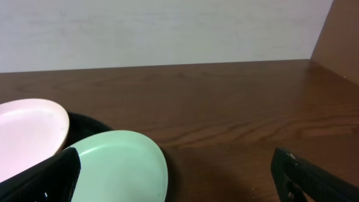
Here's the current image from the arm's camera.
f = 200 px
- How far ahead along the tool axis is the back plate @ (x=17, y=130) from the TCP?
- Around 19.7 centimetres forward.
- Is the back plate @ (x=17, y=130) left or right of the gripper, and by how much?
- Just about 26.2 centimetres to the left.
